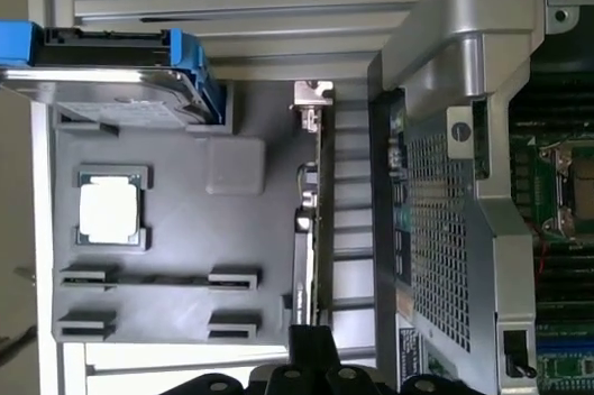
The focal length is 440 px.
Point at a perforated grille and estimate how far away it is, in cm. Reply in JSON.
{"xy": [436, 175], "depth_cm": 24.8}
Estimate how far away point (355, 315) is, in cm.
35.0
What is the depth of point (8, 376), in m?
1.15
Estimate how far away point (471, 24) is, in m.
0.19
